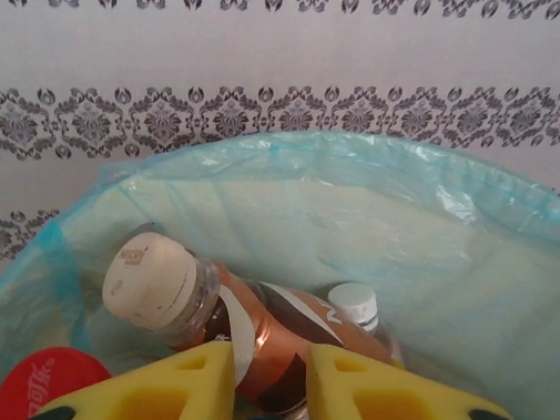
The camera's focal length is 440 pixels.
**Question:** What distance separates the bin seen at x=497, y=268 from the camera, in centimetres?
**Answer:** From the lens, the bin seen at x=497, y=268 is about 23 cm away.

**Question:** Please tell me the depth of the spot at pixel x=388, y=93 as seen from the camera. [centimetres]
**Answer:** Relative to the camera, the spot at pixel x=388, y=93 sits at a depth of 40 cm.

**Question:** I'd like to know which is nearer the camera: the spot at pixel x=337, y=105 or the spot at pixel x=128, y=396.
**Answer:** Out of the spot at pixel x=337, y=105 and the spot at pixel x=128, y=396, closest to the camera is the spot at pixel x=128, y=396.

